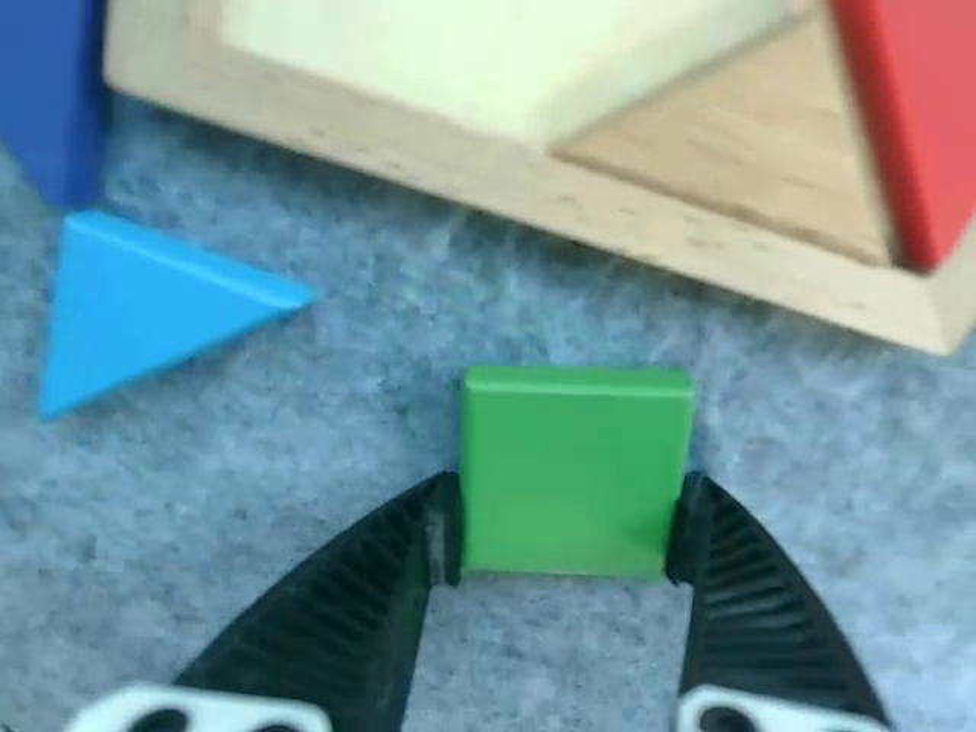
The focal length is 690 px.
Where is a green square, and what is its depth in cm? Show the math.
Location: (575, 465)
Opposite edges: (461, 470), (682, 474)
Apparent size = sqrt((682 - 461)^2 + (474 - 470)^2) = 221 px
Actual size: about 3.4 cm
Depth = focal length * actual size / apparent size = 690 * 3.4 / 221 = 10.6 cm
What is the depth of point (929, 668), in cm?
13.4
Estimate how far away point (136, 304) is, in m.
0.10
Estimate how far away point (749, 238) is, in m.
0.09
